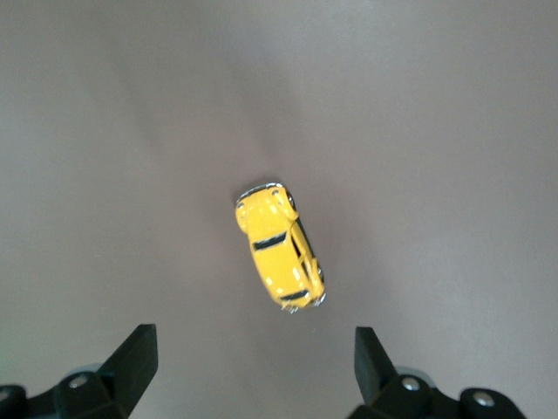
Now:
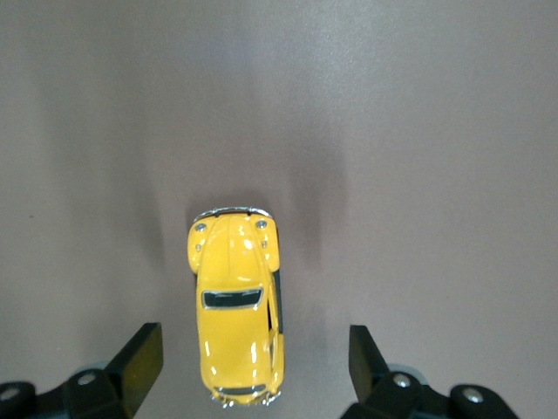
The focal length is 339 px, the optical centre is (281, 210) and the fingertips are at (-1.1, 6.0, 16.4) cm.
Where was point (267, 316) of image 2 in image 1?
[294, 246]
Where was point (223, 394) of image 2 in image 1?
[288, 303]
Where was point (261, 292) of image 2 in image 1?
[286, 233]
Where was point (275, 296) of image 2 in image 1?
[299, 235]
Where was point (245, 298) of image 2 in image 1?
[277, 239]
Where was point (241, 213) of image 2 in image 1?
[263, 189]
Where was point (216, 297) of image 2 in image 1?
[261, 244]
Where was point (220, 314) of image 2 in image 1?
[265, 252]
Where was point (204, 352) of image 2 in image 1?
[266, 280]
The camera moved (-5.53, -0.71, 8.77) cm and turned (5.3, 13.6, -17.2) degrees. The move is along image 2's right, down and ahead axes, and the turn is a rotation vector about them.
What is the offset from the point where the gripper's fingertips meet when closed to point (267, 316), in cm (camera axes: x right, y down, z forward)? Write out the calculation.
In image 1: (294, 246)
Lens distortion: small
With the camera's turn undone = (294, 246) rotated by (-5.3, -13.6, 17.2) degrees = (197, 269)
Shift in x = 197 - 267 = -70 px
Pixels from centre = 197 - 281 = -84 px
Depth = (focal length × move right - pixels from centre × move ahead) / shift = (339 × (-5.53) - (-84) × 8.77) / (-70) = (-1874.67 - (-736.68)) / (-70) = -1137.99 / (-70) = 16.3 cm
Right of the camera = (x - centre x) × depth / focal length = (267 - 281) × 16.3 / 339 = -0.7 cm
Down from the camera = (y - centre y) × depth / focal length = (316 - 210) × 16.3 / 339 = 5.1 cm
Offset = (right, down, depth) - fingertips = (-0.7, 5.1, 16.3) - (-1.1, 6.0, 16.4) = (0.4, -0.9, -0.1) cm
Between the fingers? yes
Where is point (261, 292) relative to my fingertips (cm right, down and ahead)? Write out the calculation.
In image 1: (286, 233)
Lens distortion: small
With the camera's turn undone = (286, 233) rotated by (-5.3, -13.6, 17.2) degrees = (193, 254)
Shift in x = 193 - 261 = -68 px
Pixels from centre = 193 - 281 = -88 px
Depth = (focal length × move right - pixels from centre × move ahead) / shift = (339 × (-5.53) - (-88) × 8.77) / (-68) = (-1874.67 - (-771.76)) / (-68) = -1102.91 / (-68) = 16.2 cm
Right of the camera = (x - centre x) × depth / focal length = (261 - 281) × 16.2 / 339 = -1.0 cm
Down from the camera = (y - centre y) × depth / focal length = (292 - 210) × 16.2 / 339 = 3.9 cm
Offset = (right, down, depth) - fingertips = (-1.0, 3.9, 16.2) - (-1.1, 6.0, 16.4) = (0.1, -2.1, -0.2) cm
Between the fingers? no
